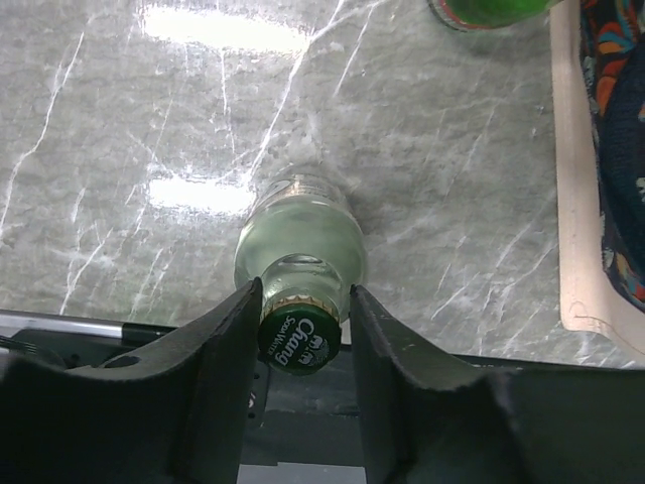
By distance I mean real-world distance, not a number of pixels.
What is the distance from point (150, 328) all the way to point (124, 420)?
11.25 inches

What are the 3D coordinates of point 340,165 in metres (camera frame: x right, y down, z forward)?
(0.013, -0.055, 0.277)

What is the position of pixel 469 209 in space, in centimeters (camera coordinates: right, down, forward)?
(10.9, -2.6, 29.1)

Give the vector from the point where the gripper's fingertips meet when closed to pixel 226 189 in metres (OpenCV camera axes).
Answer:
(-0.061, -0.057, 0.130)

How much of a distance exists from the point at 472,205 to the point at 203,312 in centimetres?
22.1

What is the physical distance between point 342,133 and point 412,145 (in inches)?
1.97

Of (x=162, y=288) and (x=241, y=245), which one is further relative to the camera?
(x=162, y=288)

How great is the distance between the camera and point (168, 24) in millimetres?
245

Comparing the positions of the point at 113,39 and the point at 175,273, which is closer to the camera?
the point at 113,39

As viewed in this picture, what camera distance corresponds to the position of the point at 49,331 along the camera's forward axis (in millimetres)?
306

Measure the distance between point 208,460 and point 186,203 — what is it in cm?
22.5

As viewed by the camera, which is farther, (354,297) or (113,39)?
(113,39)

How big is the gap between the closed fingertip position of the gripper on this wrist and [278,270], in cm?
1.3

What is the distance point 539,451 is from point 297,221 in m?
0.144

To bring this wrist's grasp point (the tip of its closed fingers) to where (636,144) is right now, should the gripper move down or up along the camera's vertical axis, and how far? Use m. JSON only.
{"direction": "up", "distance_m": 0.058}

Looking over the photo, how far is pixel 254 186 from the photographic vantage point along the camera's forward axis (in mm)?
279

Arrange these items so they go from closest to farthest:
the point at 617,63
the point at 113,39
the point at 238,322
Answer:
the point at 238,322
the point at 617,63
the point at 113,39

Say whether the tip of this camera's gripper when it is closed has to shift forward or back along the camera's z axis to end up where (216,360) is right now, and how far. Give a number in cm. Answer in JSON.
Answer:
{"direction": "back", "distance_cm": 6.5}

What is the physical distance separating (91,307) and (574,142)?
0.379 meters

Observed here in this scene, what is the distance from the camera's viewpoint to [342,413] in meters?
0.340

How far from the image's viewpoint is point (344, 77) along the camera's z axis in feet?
0.848

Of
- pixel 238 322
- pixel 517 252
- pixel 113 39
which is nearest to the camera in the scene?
pixel 238 322

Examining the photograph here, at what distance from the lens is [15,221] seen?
281 mm

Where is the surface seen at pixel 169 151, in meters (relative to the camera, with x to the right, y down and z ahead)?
(-0.104, -0.064, 0.270)

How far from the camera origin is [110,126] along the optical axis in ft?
0.862

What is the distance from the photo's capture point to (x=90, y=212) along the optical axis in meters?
0.281

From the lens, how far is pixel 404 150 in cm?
27.5
